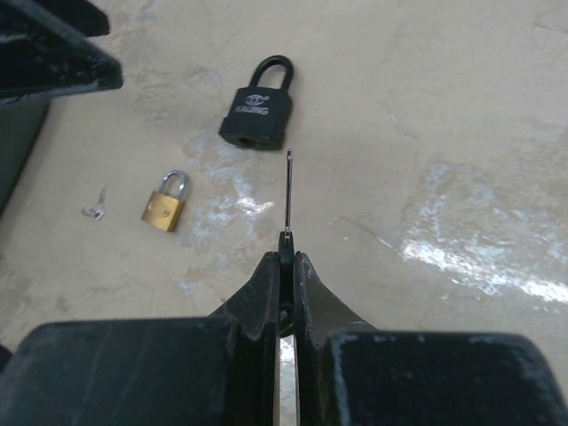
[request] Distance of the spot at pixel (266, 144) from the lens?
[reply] 29 centimeters
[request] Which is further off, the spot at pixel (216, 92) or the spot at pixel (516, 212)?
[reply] The spot at pixel (216, 92)
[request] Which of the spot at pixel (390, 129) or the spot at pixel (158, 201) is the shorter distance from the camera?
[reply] The spot at pixel (390, 129)
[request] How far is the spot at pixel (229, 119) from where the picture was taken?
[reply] 30 centimeters
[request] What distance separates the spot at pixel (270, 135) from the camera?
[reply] 28 centimeters
